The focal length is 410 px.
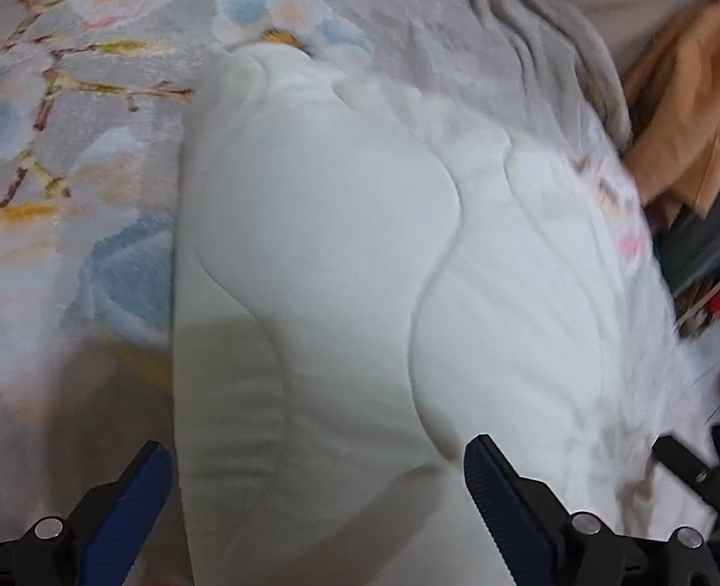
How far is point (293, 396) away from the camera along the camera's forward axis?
122 mm

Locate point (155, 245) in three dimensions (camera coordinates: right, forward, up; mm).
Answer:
(-119, 220, 30)

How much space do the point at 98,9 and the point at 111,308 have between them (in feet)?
1.083

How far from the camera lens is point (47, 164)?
8.25 inches

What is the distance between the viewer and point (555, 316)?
15.7cm

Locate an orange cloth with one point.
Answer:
(710, 94)

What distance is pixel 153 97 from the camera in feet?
0.875

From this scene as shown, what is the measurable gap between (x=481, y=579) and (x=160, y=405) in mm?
169

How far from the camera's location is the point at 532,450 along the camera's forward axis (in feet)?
0.437

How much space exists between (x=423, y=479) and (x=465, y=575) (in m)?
0.039

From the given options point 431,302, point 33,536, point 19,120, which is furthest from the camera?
point 19,120

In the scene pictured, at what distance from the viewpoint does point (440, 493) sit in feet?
0.384

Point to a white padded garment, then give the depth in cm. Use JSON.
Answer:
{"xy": [349, 294], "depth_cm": 13.2}

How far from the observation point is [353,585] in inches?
4.03

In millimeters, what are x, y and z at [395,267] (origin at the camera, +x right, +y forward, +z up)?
(12, 138, 9)

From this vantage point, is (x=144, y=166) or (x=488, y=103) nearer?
(x=144, y=166)

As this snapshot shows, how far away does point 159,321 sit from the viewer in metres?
0.203

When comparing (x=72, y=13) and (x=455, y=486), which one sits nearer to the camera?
(x=455, y=486)

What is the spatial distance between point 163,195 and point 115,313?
8.6 centimetres
